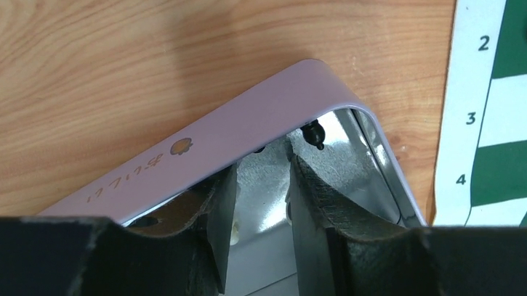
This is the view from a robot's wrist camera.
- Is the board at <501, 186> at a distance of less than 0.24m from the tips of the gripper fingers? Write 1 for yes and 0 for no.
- 1
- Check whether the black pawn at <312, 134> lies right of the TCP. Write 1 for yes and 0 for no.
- 1
